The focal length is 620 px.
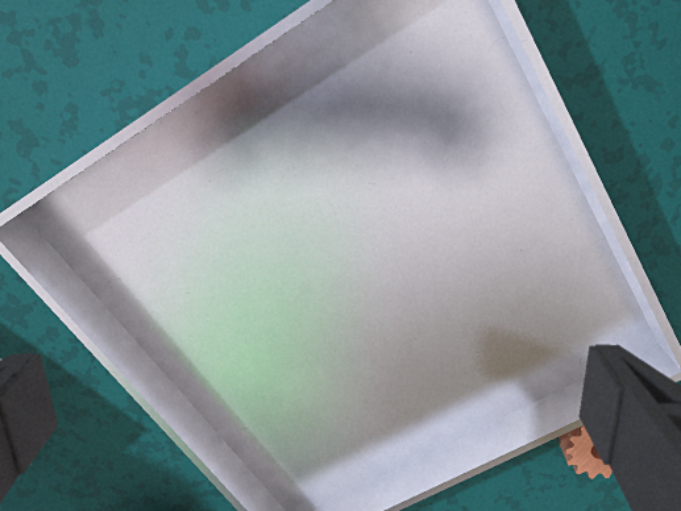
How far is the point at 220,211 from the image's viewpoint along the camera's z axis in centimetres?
21.6

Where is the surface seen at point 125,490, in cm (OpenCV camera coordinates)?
(-9.2, 10.1, 27.0)

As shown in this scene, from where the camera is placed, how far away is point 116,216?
218mm

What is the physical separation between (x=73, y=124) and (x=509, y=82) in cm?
14.2

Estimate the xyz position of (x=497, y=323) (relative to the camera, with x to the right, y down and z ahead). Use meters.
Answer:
(0.058, 0.025, 0.230)

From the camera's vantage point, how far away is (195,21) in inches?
7.69

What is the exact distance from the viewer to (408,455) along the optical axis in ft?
0.836

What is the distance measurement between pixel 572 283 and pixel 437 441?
8.4 cm

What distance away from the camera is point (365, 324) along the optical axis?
0.232m

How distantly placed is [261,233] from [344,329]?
0.048 metres

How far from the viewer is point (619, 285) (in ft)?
0.729

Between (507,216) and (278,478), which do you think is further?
(278,478)

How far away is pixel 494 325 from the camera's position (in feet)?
0.756

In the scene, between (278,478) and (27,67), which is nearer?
(27,67)

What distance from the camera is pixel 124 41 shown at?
0.651 feet

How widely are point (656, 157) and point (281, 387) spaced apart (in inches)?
6.25

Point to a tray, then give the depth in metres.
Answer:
(349, 253), 0.221 metres
